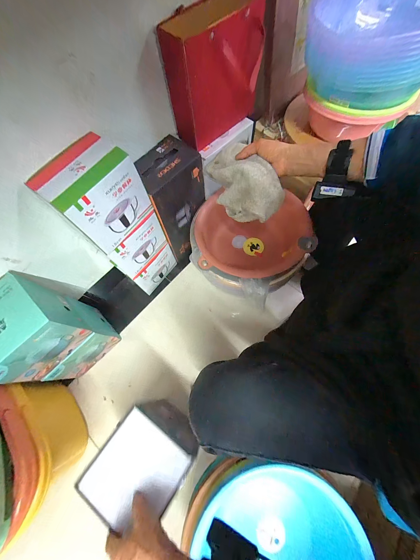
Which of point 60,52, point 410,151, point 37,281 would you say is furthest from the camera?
point 37,281

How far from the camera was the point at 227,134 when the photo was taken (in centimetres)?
59.2

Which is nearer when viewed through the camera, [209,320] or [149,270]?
[149,270]

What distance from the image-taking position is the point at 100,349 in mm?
689

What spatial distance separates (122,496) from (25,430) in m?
0.268

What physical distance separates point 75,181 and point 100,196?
0.144ft

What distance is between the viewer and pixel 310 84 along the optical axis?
571mm

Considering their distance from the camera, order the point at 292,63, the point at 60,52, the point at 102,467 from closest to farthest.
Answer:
the point at 60,52 < the point at 102,467 < the point at 292,63

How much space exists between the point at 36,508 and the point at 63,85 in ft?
2.624

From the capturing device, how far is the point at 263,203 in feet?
1.414

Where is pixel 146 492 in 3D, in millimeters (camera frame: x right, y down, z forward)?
(-114, 383, 385)

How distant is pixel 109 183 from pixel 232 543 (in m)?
0.597

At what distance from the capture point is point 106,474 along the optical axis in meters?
0.400

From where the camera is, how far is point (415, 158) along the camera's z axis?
0.320 metres

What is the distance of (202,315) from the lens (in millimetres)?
774

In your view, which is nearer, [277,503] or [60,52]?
[60,52]

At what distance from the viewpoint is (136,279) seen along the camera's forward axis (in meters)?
0.675

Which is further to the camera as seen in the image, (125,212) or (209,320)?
(209,320)

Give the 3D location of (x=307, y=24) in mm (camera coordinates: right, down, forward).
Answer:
(231, -607, 509)

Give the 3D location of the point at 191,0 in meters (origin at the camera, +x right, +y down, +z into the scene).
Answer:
(-0.045, -0.660, 0.506)

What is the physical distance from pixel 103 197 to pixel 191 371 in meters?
0.573

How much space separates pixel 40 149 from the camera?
1.352 feet

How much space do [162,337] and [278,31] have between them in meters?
0.914
